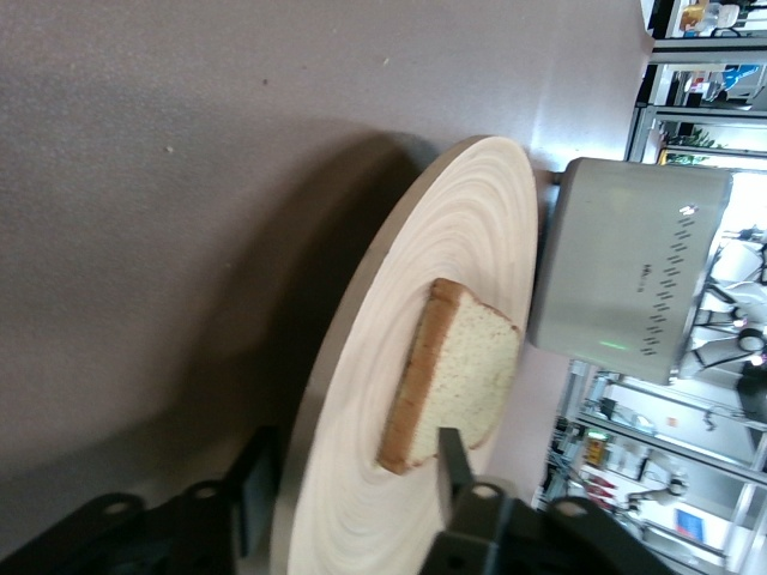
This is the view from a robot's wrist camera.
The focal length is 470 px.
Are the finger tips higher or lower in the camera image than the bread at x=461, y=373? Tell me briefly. The finger tips are lower in the camera image.
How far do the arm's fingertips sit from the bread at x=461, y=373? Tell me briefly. 130 millimeters away.
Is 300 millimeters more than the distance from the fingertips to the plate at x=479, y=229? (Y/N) Y
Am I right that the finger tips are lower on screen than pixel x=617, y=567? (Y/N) N.
